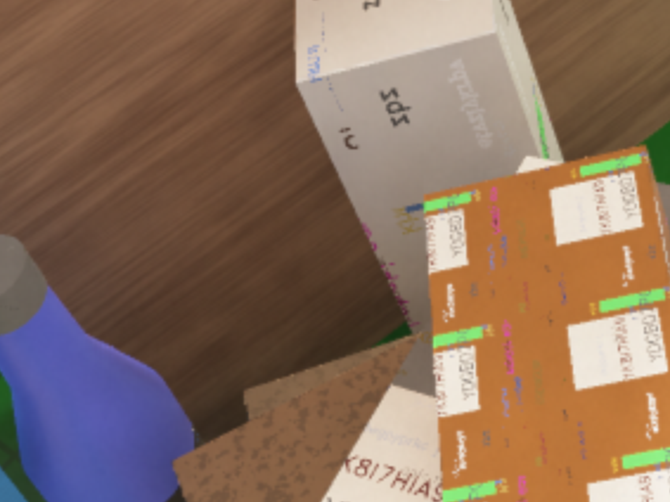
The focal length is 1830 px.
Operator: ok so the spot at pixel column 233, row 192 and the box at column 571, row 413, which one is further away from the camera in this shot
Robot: spot at pixel column 233, row 192
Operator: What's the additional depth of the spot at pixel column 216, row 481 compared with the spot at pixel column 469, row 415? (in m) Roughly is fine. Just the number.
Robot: 0.11
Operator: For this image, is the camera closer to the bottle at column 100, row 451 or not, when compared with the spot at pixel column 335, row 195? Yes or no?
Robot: Yes.
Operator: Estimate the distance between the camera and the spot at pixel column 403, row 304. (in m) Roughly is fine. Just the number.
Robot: 0.74
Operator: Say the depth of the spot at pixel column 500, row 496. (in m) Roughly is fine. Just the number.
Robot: 0.51
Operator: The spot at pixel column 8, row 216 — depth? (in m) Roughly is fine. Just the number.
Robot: 0.69
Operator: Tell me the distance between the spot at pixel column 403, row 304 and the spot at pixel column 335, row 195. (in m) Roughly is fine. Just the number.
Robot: 0.06
